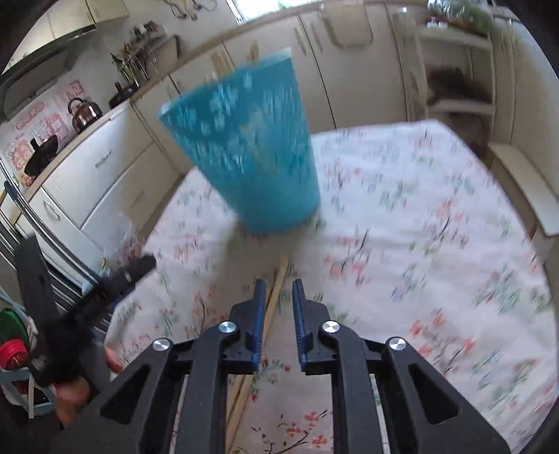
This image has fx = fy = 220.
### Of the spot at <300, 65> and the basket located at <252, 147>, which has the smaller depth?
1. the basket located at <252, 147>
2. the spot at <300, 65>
1

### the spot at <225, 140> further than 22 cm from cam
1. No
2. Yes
1

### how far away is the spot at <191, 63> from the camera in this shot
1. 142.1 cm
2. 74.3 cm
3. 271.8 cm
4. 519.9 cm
2

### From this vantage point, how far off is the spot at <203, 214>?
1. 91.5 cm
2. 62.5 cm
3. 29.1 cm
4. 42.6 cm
3

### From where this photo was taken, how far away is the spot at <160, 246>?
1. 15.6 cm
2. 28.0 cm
2

